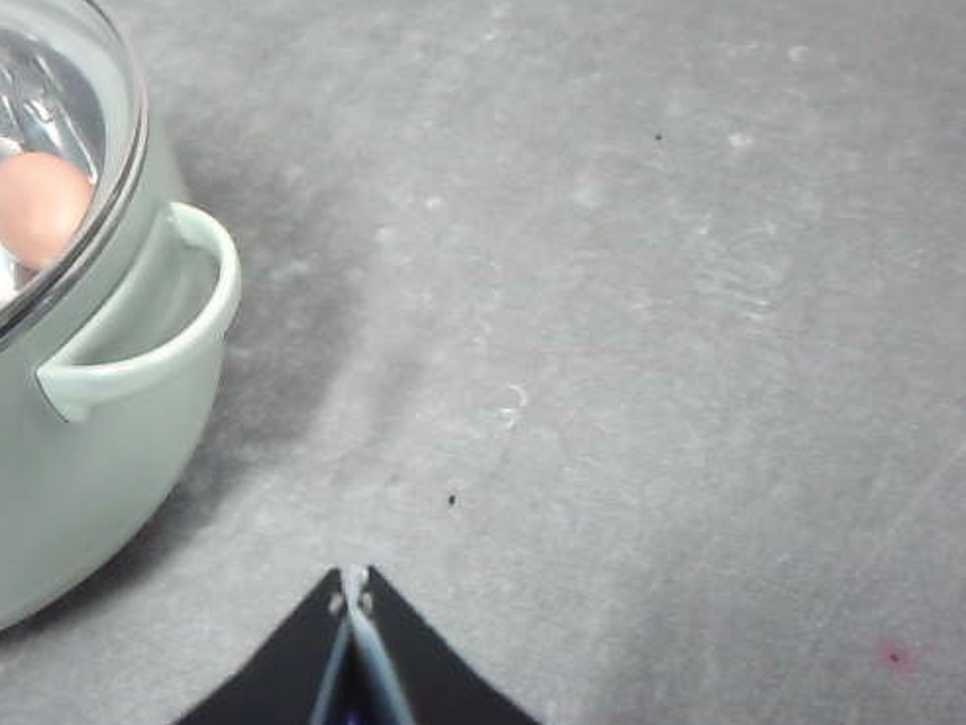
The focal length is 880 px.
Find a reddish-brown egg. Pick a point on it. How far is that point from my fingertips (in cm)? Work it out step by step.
Where the fingertips would meet: pixel (352, 590), depth ≈ 13.4 cm
Reddish-brown egg: pixel (40, 205), depth ≈ 34.3 cm
Ahead = object depth − fingertip depth = 34.3 − 13.4 = 20.9 cm
Right of the fingertips ≈ -12.1 cm
Down from the fingertips ≈ -10.9 cm
Straight-line distance = √(ahead² + right² + down²) = √(20.9² + (-12.1)² + (-10.9)²) = 26.5 cm
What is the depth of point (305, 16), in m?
0.530
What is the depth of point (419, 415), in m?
0.366
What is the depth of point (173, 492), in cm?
35.4
